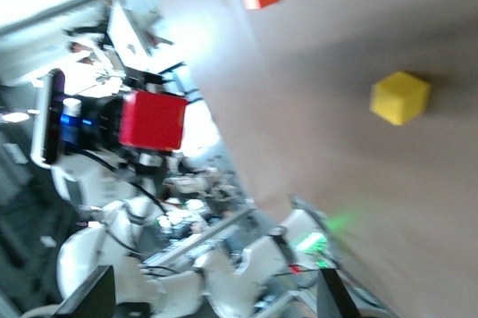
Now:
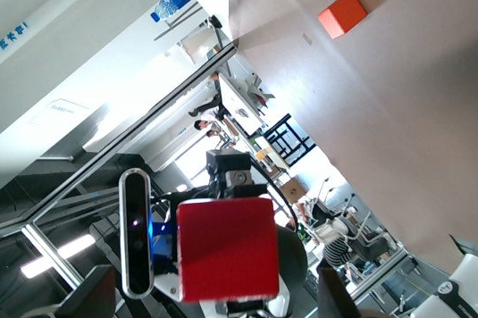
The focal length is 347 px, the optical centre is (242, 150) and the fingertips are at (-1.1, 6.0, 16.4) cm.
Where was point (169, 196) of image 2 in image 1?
[79, 97]
